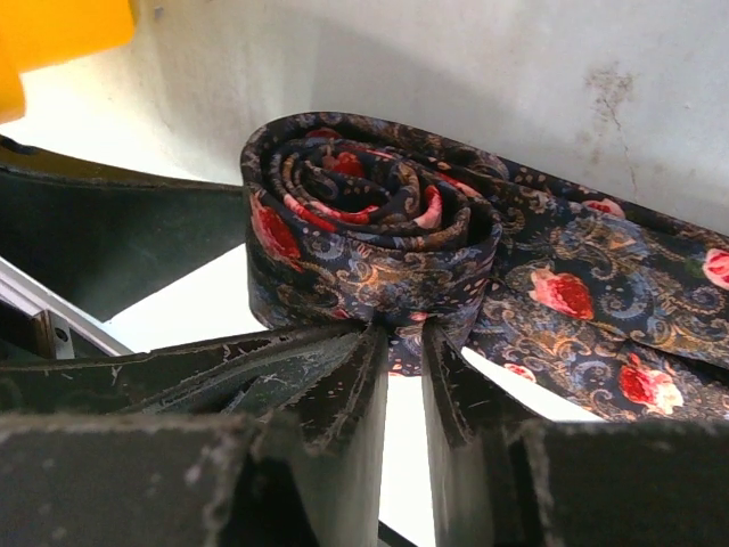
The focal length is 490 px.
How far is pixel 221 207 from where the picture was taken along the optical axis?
17.5 cm

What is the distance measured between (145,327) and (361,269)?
25.9cm

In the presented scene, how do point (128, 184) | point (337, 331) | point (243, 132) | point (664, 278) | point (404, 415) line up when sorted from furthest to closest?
1. point (404, 415)
2. point (243, 132)
3. point (128, 184)
4. point (337, 331)
5. point (664, 278)

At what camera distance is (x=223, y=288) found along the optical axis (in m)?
0.25

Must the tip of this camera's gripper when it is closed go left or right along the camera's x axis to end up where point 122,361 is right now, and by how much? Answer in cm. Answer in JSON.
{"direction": "left", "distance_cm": 6.4}

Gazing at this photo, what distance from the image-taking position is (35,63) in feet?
0.52

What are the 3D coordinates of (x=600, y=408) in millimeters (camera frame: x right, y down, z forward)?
(75, 43, 148)

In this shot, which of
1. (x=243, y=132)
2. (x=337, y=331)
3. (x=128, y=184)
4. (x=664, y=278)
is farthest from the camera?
(x=243, y=132)

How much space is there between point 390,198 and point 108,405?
0.256 feet

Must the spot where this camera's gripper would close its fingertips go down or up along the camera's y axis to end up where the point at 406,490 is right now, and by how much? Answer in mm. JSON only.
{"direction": "down", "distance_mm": 96}

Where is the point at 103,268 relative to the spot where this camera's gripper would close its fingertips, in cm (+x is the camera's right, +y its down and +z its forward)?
(-9.8, -2.0, 2.1)

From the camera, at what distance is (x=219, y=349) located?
11.9 cm

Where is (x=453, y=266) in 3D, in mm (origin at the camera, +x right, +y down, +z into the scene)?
(22, -2, 118)

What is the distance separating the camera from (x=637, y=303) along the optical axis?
4.59 inches

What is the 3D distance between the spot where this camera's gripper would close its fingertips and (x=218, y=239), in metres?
0.08

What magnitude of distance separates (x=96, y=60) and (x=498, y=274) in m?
0.19

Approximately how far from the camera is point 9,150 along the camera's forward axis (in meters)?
0.14

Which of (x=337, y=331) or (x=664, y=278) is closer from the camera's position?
(x=664, y=278)

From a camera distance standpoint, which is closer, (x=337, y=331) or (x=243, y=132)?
(x=337, y=331)

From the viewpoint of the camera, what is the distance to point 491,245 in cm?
12.0

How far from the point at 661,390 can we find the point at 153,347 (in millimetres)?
312

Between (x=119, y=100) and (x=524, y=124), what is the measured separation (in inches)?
6.98

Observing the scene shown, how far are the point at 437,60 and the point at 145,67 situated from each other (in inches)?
5.00

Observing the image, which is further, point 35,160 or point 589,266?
point 35,160

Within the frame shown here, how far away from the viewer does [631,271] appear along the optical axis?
0.373ft

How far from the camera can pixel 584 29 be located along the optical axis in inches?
4.09

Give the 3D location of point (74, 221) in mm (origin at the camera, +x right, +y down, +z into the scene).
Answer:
(-86, -16, 154)
